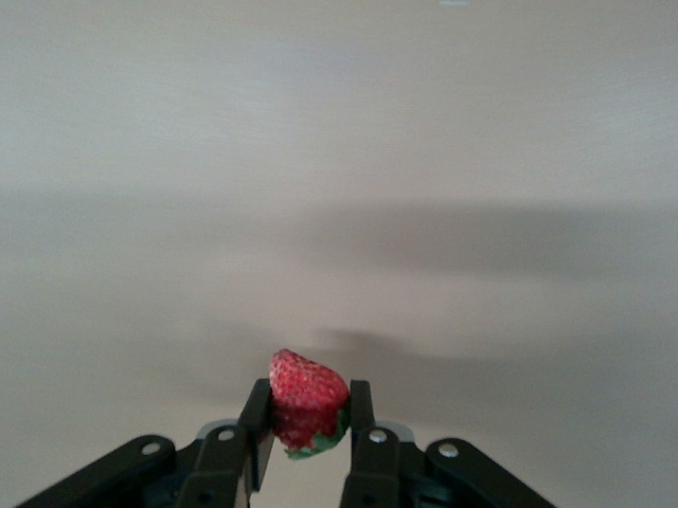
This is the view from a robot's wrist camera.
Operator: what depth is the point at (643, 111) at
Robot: ~16.8 cm
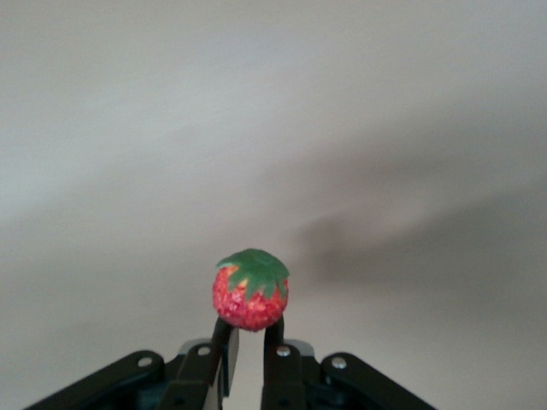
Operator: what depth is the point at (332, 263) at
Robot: ~22.8 cm
